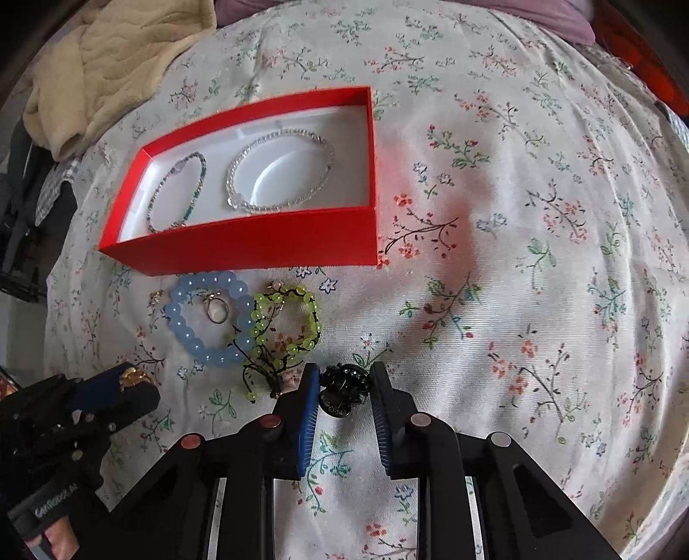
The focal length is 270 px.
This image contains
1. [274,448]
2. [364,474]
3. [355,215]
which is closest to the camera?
[274,448]

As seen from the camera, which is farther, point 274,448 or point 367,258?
point 367,258

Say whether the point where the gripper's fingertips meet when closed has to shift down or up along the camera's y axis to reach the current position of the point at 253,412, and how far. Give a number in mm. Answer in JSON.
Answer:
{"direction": "down", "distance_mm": 27}

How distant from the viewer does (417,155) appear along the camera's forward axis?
0.522 ft

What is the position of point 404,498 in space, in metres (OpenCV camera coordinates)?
(0.031, 0.105, 0.112)

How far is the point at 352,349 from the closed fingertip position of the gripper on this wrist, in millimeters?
15

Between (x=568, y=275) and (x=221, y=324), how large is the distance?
8.67 inches

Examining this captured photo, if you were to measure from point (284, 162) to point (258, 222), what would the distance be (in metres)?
0.06

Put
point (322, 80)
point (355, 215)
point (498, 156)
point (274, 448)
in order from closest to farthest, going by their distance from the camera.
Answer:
point (274, 448) < point (355, 215) < point (498, 156) < point (322, 80)

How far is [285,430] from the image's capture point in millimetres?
78

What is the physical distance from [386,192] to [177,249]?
13.1cm

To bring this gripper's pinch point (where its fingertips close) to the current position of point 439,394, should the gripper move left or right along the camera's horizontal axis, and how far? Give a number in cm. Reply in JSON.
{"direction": "right", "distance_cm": 4.6}

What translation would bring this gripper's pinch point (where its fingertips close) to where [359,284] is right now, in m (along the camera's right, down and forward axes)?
(0.006, -0.046, 0.016)

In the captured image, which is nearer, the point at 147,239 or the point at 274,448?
the point at 274,448

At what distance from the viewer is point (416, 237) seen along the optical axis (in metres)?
0.15

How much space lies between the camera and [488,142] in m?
0.15

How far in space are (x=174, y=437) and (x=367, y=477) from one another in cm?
13.4

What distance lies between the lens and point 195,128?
133 mm

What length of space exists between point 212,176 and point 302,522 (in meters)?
0.21

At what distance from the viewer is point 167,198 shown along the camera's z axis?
141mm

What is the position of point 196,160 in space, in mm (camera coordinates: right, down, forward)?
(-103, -99, 143)

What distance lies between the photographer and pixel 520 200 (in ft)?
0.45

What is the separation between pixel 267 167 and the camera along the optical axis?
13.5cm

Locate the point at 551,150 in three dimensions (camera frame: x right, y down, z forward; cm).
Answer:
(16.6, -12.3, 14.0)

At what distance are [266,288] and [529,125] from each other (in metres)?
0.25

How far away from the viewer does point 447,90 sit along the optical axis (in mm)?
162
